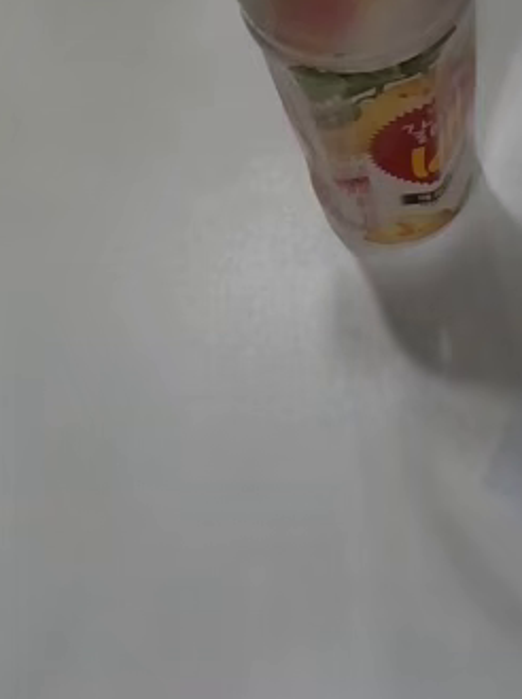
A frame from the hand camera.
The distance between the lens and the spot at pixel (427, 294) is 13.5 in.
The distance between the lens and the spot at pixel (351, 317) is 13.7 in.
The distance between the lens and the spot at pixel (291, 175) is 14.5 in.
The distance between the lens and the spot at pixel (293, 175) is 14.5 in.
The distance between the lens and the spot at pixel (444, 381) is 13.1 in.
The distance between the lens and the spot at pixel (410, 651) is 12.4 in.
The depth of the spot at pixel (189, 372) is 14.1 in.
